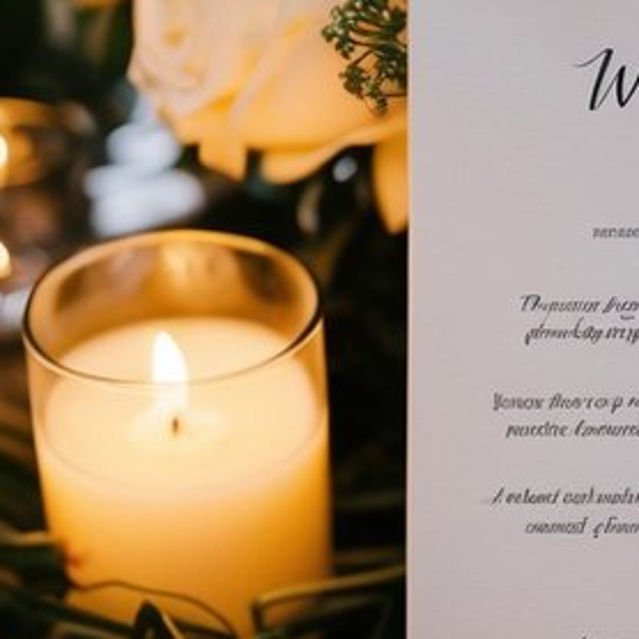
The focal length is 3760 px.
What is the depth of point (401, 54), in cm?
72.0
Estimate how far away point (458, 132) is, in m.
0.701
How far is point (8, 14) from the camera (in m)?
0.924
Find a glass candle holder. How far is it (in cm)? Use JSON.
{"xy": [182, 421], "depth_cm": 73.9}
